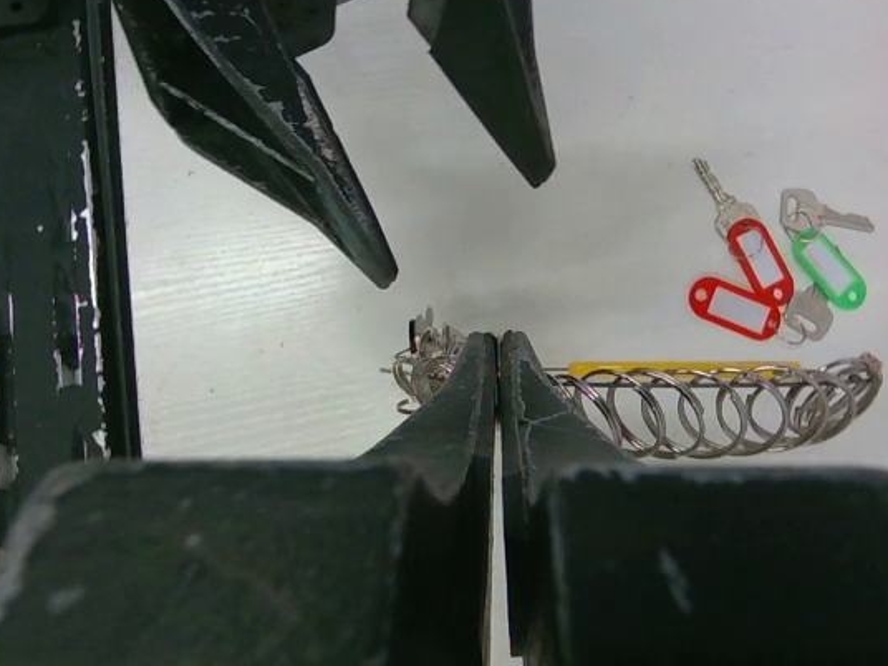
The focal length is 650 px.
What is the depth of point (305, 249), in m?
0.320
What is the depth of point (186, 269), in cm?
31.4
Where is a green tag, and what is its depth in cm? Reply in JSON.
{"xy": [819, 255], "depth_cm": 33.7}
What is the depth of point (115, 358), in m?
0.301
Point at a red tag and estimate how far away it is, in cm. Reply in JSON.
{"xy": [719, 302], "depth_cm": 32.8}
